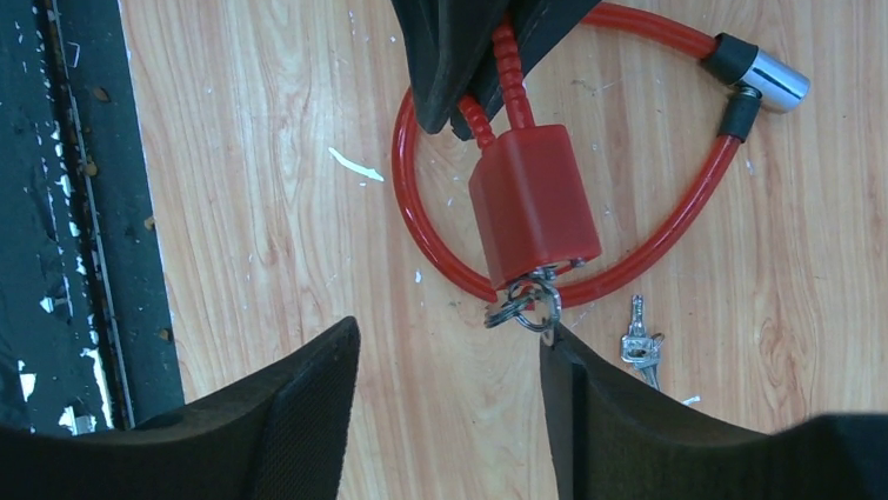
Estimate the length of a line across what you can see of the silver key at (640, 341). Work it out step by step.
Actual size ~ 2.4 cm
Edges: (623, 341), (661, 343)
Apparent size = sqrt((661 - 623)**2 + (343 - 341)**2) = 38 px
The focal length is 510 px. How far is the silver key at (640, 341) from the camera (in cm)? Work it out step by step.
Distance from the camera = focal length * actual size / apparent size = 510 * 2.4 / 38 = 32.2 cm
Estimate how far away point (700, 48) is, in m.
0.295
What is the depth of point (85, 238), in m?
0.272
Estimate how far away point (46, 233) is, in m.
0.265
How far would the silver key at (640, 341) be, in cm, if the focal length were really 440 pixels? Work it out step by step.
Distance from the camera = focal length * actual size / apparent size = 440 * 2.4 / 38 = 27.8 cm
